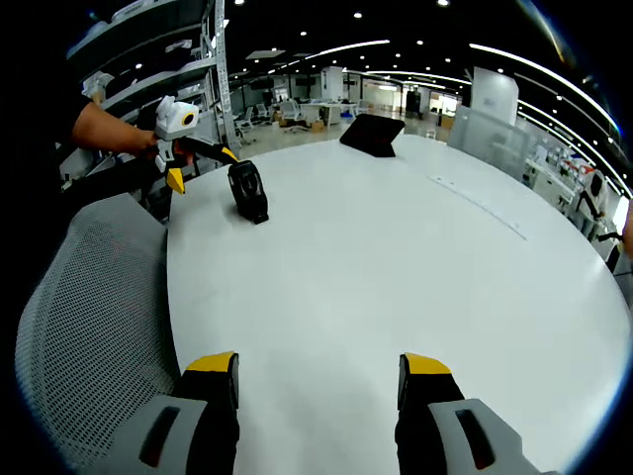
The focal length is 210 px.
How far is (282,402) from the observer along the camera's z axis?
136 mm

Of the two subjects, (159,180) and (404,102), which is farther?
(404,102)

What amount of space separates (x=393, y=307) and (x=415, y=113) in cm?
622.7

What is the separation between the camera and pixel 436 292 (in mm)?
206

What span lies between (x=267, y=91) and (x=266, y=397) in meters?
6.238

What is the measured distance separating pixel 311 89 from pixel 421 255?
630.6 centimetres

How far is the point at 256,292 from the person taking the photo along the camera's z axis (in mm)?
220

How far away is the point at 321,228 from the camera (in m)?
0.297

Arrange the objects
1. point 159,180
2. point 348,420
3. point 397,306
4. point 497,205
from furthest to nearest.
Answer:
1. point 159,180
2. point 497,205
3. point 397,306
4. point 348,420

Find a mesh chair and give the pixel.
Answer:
(90, 327)

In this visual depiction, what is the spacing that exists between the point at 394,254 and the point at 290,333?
15.8 centimetres

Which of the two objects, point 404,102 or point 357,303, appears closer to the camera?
point 357,303

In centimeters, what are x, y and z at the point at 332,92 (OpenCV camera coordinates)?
(35.9, -409.8, 425.6)

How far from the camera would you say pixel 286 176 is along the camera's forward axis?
1.439ft

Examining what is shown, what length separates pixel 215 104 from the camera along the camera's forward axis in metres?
1.072

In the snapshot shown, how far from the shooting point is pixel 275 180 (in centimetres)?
42.9

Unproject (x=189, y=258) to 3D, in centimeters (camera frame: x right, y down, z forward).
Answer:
(-18.9, 1.0, 26.4)

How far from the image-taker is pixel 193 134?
1.046 feet
